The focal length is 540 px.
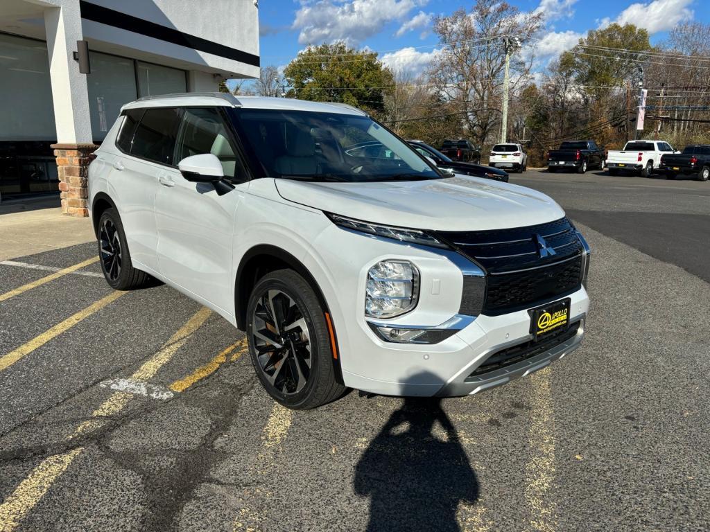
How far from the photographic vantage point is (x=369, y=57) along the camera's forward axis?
48.9 meters

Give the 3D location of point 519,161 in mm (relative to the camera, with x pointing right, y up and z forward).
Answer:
(9466, 6039, 30875)

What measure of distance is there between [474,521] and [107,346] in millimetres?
3010

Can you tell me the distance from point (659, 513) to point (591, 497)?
0.90 ft

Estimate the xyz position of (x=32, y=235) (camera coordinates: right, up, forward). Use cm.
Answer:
(-486, 46, 809)

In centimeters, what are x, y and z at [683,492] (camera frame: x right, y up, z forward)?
(153, -106, 251)

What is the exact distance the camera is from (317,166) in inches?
141

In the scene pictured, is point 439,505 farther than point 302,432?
No

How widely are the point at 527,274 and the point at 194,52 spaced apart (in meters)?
14.2

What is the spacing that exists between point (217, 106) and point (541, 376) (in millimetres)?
2925

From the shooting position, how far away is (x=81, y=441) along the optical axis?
2820mm

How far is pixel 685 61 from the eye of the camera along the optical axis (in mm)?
55000

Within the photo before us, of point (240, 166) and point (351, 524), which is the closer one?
point (351, 524)

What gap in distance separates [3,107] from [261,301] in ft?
38.2

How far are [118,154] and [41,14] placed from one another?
260 inches

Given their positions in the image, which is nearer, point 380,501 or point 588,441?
point 380,501

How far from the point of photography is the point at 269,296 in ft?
10.2

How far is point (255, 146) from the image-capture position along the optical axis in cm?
343

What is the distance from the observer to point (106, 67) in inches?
529

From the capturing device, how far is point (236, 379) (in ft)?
11.7

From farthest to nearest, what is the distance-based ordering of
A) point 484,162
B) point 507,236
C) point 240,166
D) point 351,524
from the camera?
point 484,162
point 240,166
point 507,236
point 351,524

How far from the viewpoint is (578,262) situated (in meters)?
3.17

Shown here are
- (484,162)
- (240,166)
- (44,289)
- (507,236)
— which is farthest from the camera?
(484,162)
